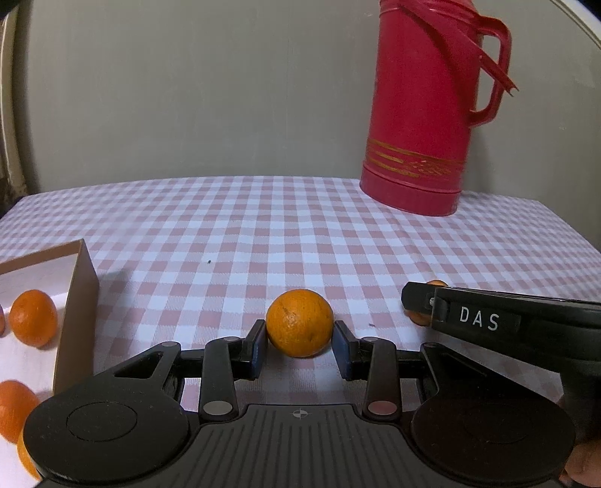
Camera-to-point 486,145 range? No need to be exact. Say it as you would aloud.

Forty-two centimetres.

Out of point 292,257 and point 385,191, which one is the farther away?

Point 385,191.

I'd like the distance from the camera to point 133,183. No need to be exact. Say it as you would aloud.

Thirty-nine centimetres.

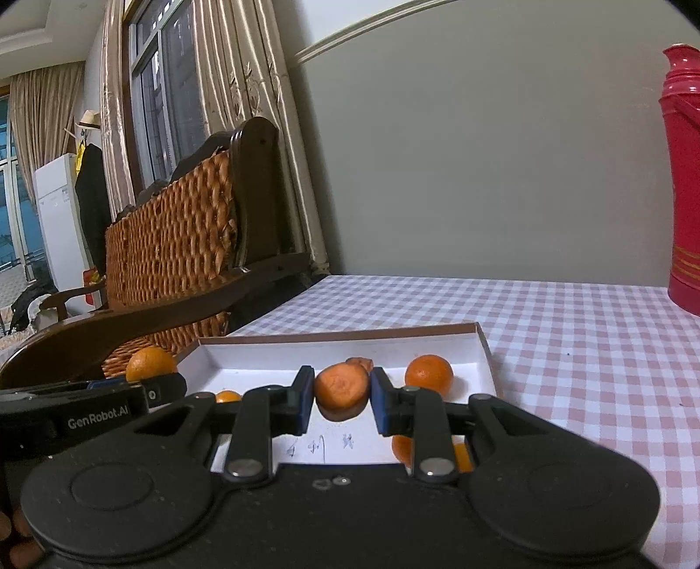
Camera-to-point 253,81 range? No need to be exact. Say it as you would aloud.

Sixty-five centimetres.

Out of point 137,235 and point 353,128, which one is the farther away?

Point 137,235.

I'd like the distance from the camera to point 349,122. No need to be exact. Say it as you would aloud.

Sixty-two centimetres.

